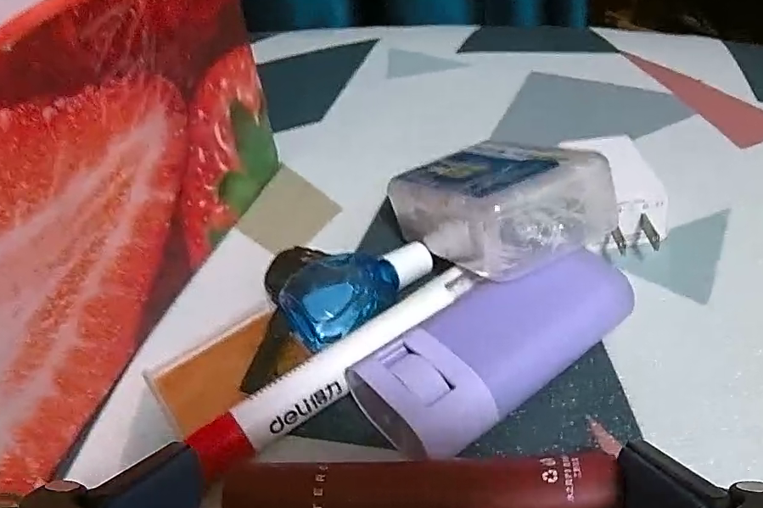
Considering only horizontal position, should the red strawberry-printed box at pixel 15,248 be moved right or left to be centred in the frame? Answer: right
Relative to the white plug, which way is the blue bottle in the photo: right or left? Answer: left
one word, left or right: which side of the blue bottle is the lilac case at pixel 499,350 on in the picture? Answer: right
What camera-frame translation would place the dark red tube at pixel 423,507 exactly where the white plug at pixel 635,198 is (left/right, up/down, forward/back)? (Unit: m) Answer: right 0.085, up 0.084, forward 0.104
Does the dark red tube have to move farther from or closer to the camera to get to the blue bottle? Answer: farther
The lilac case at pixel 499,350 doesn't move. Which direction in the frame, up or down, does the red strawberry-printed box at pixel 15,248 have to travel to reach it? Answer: down
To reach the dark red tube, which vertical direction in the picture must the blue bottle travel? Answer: down
